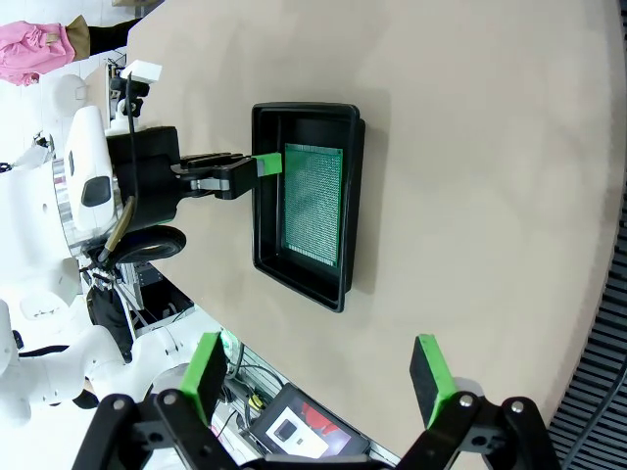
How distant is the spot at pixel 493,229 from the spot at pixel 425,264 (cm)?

6.9 cm

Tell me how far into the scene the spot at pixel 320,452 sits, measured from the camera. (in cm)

62.2 cm

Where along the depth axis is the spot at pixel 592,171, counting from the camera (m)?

0.171 m

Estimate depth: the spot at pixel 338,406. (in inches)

16.7 in

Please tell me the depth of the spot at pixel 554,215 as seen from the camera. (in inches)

7.8 in

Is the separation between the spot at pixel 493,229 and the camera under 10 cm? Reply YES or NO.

NO

